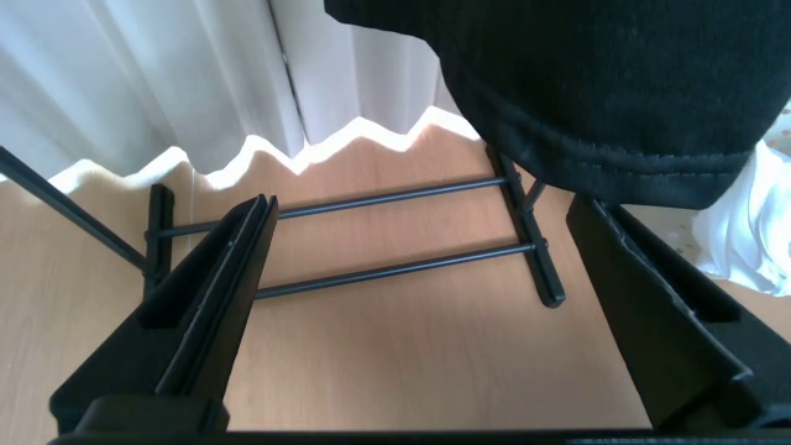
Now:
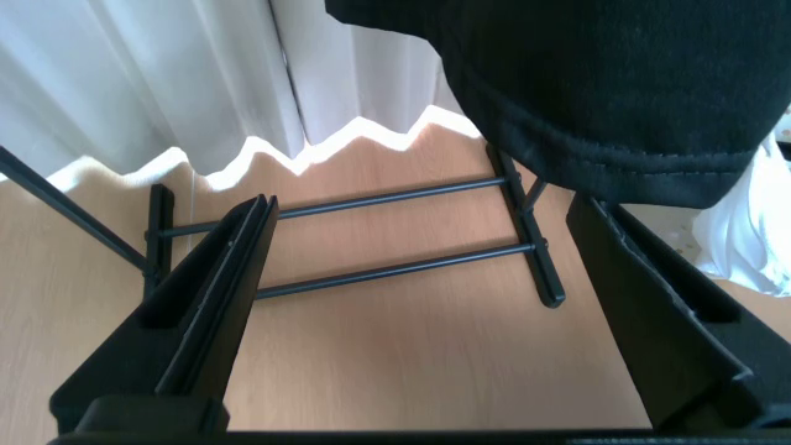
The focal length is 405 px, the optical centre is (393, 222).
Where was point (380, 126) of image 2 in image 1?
[379, 127]
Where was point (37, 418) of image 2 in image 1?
[37, 418]
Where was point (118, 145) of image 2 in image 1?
[117, 146]
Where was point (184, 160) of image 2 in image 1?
[184, 159]
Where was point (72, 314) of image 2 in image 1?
[72, 314]
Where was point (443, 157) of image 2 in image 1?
[442, 157]
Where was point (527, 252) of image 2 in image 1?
[527, 252]
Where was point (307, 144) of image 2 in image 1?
[306, 143]
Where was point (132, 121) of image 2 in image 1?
[132, 121]
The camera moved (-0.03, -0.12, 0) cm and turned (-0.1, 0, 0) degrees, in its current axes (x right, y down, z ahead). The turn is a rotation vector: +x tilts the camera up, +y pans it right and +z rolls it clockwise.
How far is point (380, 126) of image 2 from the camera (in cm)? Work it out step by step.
Match in image 1: (379, 127)
Lens distortion: small
Corrected for the turn = (379, 127) rotated by (0.1, 0, 0) degrees = (379, 126)
Shift in x = 379 - 380 = -1 px, too small to triangulate
Depth by eye ~ 95.7 cm
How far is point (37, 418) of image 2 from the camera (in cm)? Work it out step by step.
Match in image 1: (37, 418)
Lens distortion: small
Corrected for the turn = (37, 418) rotated by (0.1, 0, 0) degrees = (37, 417)
Shift in y = 417 - 418 = -1 px, too small to triangulate
Depth by eye ~ 64.4 cm
